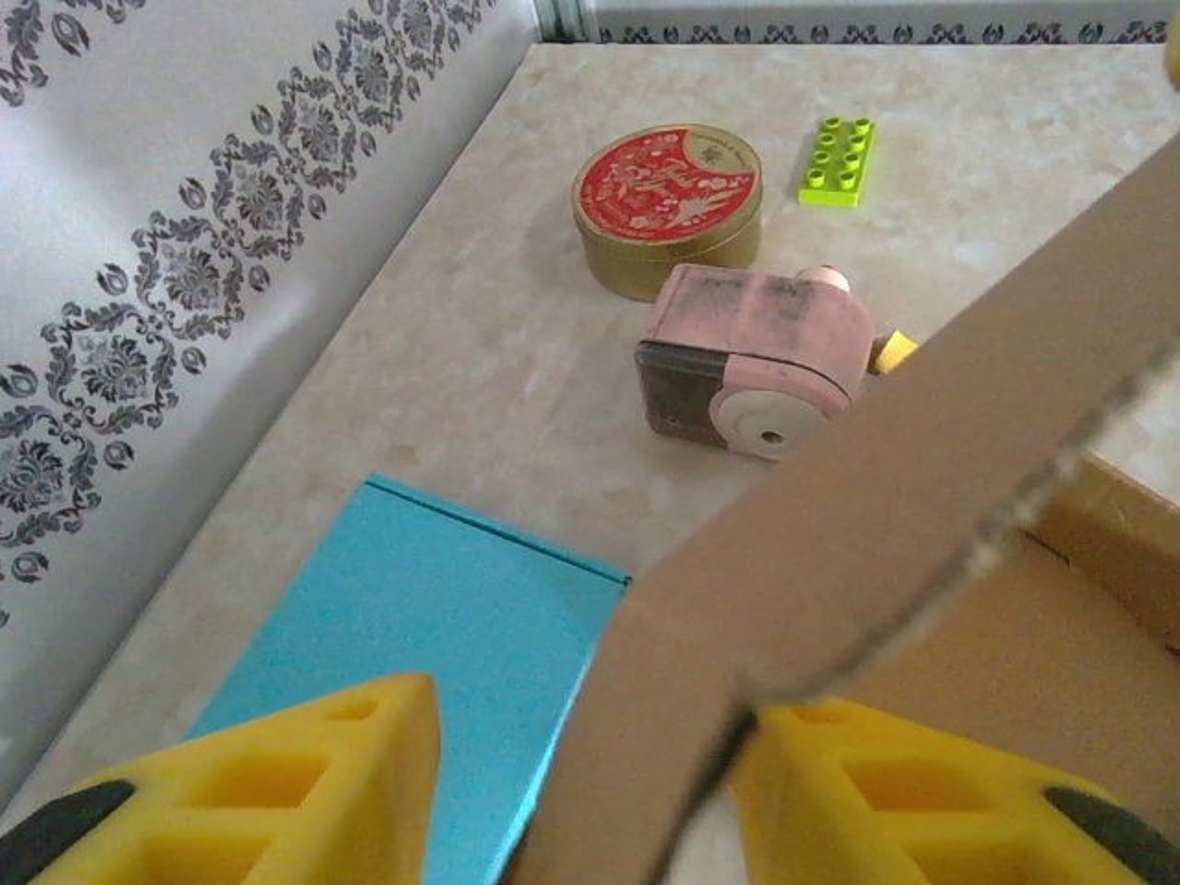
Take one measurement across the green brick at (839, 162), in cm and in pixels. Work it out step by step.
Physical span ≈ 3.0 cm
Opposite edges: (811, 156), (865, 168)
Span in the image = √((865 − 811)² + (168 − 156)²) = 55 px
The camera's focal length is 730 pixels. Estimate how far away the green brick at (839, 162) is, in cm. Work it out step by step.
Distance from the camera = focal length × physical span ÷ span in the image = 730 × 3.0 ÷ 55 = 39.8 cm
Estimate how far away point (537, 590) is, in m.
0.269
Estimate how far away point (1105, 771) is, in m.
0.225
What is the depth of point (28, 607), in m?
0.315
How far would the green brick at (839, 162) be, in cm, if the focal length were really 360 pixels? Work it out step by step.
Distance from the camera = focal length × physical span ÷ span in the image = 360 × 3.0 ÷ 55 = 19.6 cm
